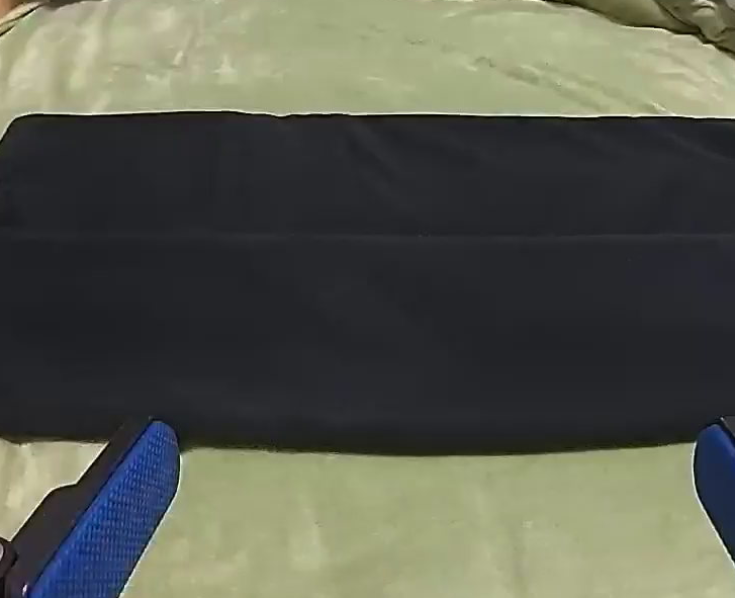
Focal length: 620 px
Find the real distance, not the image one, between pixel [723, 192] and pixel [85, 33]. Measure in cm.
They're about 76.5 cm apart.
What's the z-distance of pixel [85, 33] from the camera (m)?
Approximately 0.703 m.
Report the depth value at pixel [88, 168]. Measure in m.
The depth is 0.490 m.
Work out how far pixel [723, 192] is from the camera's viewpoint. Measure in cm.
It's 48.4 cm away.
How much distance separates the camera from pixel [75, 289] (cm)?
Maybe 37.7 cm.
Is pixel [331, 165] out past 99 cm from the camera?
no
